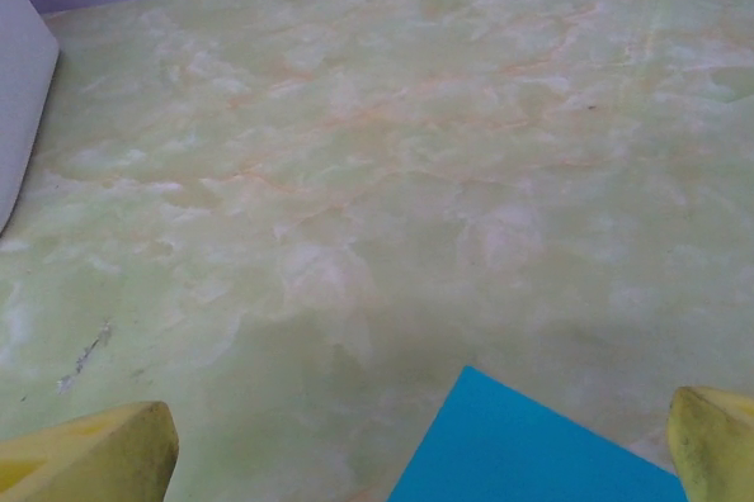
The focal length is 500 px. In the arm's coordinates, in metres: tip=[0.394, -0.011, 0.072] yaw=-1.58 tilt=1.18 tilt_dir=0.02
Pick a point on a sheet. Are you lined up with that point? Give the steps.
Sheet: at (533, 467)
Spot straight below the gripper: (436, 500)
Gap right in the image ≈ 0.029 m
Gap up in the image ≈ 0.008 m
Image right, in the arm's axes = (cos(yaw), sin(yaw)) = (cos(-1.58), sin(-1.58)) = (-0.009, -1.000)
Image up, in the arm's axes = (-sin(yaw), cos(yaw)) = (1.000, -0.009)
Move = gap right × image right + gap up × image up = 0.029 × (-0.009, -1.000) + 0.008 × (1.000, -0.009) = (0.008, -0.029) m
Target = tip + move = (0.394, -0.011) + (0.008, -0.029) = (0.402, -0.040) m
Length of the move = √(0.008² + (-0.029)²) = 0.030 m
Lined up (within 0.02 m)? 0.030 ≥ 0.02, so no
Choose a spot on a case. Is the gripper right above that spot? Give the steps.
Case: at (19, 110)
Spot straight below the gripper: (436, 500)
Gap right in the image ≈ -0.204 m
Gap up in the image ≈ 0.180 m
Image right, in the arm's axes = (cos(yaw), sin(yaw)) = (cos(-1.58), sin(-1.58)) = (-0.009, -1.000)
Image up, in the arm's axes = (-sin(yaw), cos(yaw)) = (1.000, -0.009)
Move = gap right × image right + gap up × image up = -0.204 × (-0.009, -1.000) + 0.180 × (1.000, -0.009) = (0.182, 0.202) m
Target = tip + move = (0.394, -0.011) + (0.182, 0.202) = (0.576, 0.191) m
Length of the move = √(0.182² + 0.202²) = 0.272 m
Lined up (within 0.02 m)? 0.272 ≥ 0.02, so no
